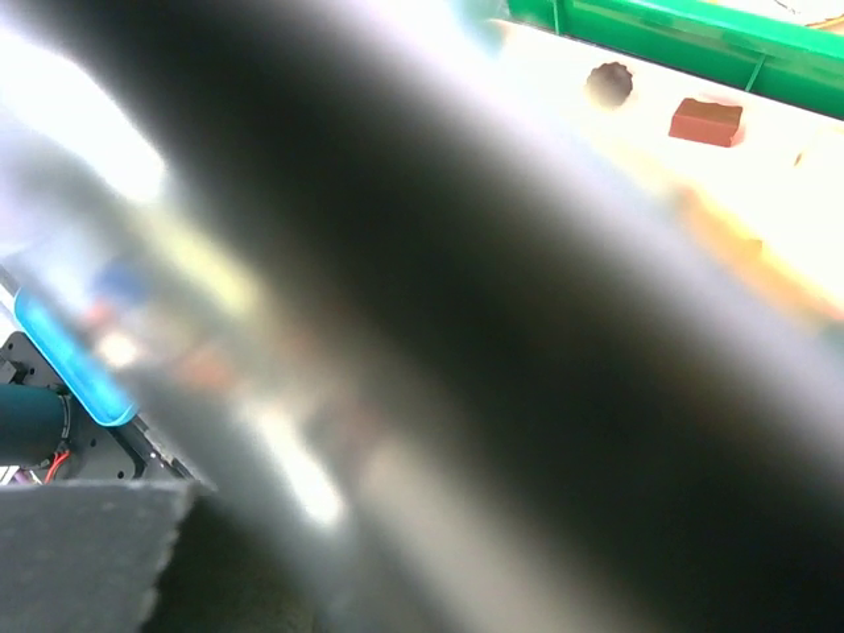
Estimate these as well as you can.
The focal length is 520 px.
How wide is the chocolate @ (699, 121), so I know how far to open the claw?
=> 2.1 cm.
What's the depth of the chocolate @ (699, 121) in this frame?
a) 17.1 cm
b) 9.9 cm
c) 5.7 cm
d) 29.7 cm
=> d)
